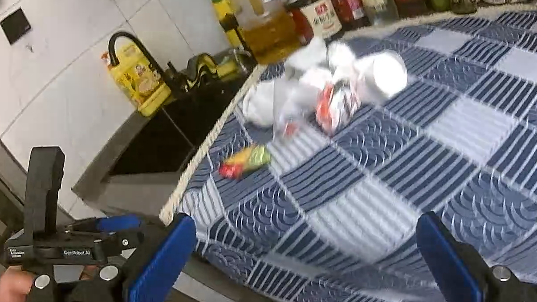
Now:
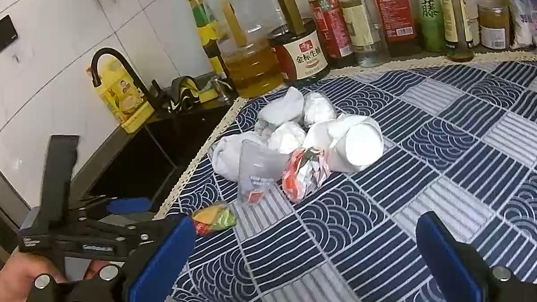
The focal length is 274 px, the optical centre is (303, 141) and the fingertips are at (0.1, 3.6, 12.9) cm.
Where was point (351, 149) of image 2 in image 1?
[379, 75]
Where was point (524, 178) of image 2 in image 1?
out of view
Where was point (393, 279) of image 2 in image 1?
[438, 182]
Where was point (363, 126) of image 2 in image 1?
[387, 57]
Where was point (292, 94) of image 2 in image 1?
[314, 44]
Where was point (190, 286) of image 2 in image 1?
[226, 228]
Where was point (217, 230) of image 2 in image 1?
[251, 170]
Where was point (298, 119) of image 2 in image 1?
[323, 63]
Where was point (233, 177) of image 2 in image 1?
[265, 120]
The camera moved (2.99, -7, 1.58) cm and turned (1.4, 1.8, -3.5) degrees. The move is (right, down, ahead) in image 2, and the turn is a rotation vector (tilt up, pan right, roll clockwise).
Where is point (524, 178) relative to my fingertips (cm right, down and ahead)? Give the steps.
Same point in image 1: out of view, so can't triangulate
Depth ≈ 21.2 cm
Right of the camera ≈ 22.8 cm
Down from the camera ≈ 3.9 cm
From the fingertips = (right, down, depth) - fingertips = (22.8, 3.9, 21.2) - (0.1, 3.6, 12.9) = (22.7, 0.3, 8.3) cm
If I closed now, would that point be between the fingertips? no
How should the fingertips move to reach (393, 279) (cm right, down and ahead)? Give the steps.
Same point in image 1: (438, 182)
Lens distortion: too large to triangulate
Depth ≈ 20.1 cm
Right of the camera ≈ 7.6 cm
Down from the camera ≈ 11.7 cm
From the fingertips = (right, down, depth) - fingertips = (7.6, 11.7, 20.1) - (0.1, 3.6, 12.9) = (7.5, 8.1, 7.2) cm
If I closed now, would that point be between the fingertips? no
